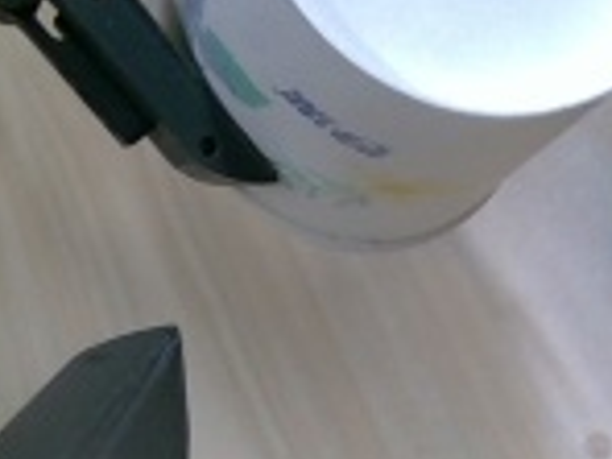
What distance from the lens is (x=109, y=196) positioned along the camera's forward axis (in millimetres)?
265

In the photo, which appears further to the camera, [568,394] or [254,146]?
[568,394]

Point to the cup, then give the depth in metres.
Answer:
[444, 18], 0.097 metres

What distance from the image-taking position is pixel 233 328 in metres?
0.231

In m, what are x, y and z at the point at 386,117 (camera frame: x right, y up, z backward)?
(0.009, 0.012, -0.103)

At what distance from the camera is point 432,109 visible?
0.097m

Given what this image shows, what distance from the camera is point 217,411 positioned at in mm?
220

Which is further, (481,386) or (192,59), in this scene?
(481,386)

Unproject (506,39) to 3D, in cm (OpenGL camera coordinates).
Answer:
(2.2, 2.0, -9.7)

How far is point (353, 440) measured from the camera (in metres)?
0.206

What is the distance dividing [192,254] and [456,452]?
91 millimetres

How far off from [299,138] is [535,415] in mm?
107

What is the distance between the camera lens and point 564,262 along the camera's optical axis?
214mm

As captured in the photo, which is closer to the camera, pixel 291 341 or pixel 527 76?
pixel 527 76

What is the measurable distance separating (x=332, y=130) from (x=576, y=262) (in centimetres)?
12.0

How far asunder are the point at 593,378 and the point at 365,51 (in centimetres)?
12.9

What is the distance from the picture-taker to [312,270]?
0.234m

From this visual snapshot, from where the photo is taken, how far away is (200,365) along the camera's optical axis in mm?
228
